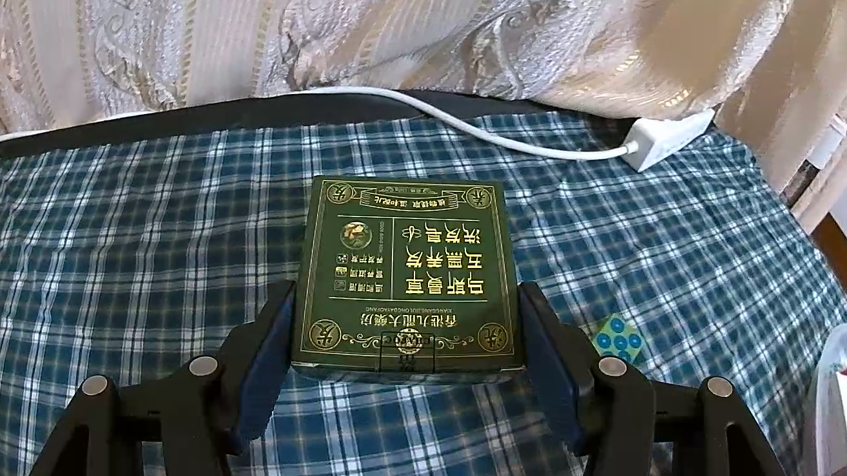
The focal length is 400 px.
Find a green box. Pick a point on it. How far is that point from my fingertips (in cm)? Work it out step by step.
Where the fingertips would meet: pixel (405, 285), depth ~ 13.1 cm
Green box: pixel (406, 282), depth ~ 11.2 cm
Ahead = object depth - fingertip depth = 11.2 - 13.1 = -1.9 cm
Right of the fingertips ~ 0.0 cm
Down from the fingertips ~ -0.6 cm
Straight-line distance = sqrt(ahead**2 + right**2 + down**2) = sqrt((-1.9)**2 + 0.0**2 + (-0.6)**2) = 2.0 cm
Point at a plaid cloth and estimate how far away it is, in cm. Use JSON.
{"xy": [87, 227], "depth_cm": 21.7}
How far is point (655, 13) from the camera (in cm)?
32.9
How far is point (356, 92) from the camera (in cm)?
35.7
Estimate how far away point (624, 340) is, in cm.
19.3
